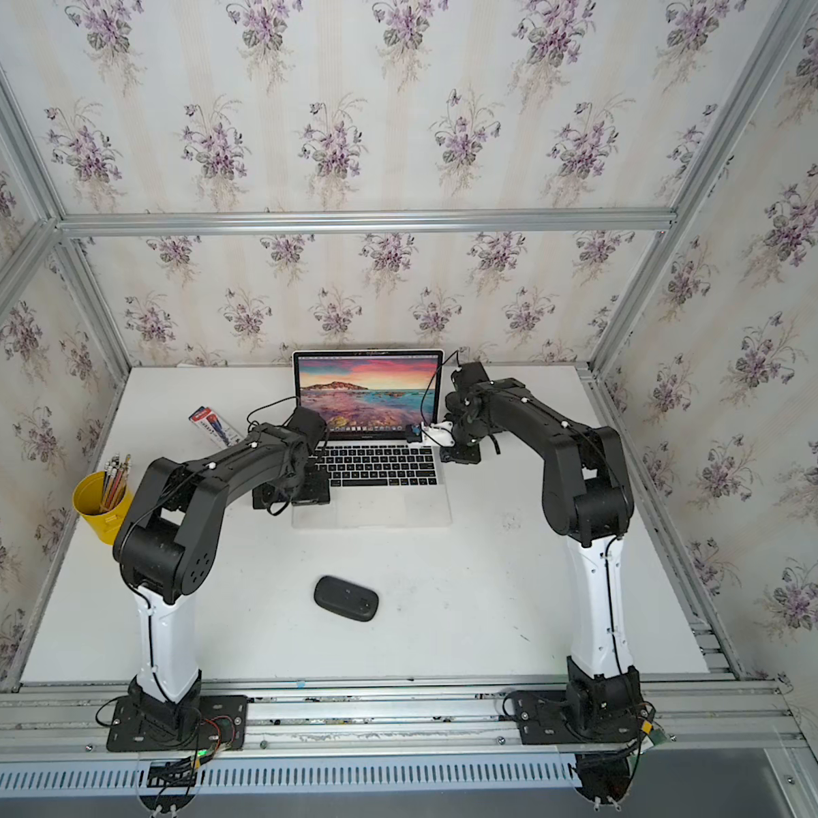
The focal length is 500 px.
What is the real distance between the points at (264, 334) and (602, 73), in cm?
81.5
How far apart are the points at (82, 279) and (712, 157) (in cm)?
120.8
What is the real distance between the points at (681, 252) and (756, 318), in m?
0.23
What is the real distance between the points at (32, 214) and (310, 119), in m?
0.53
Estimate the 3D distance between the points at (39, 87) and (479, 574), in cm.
109.8
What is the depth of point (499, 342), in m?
1.24
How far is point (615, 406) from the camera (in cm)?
121.8
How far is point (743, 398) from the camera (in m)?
0.87
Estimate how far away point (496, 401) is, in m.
0.78
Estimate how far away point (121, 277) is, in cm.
108.5
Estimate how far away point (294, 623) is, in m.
0.84
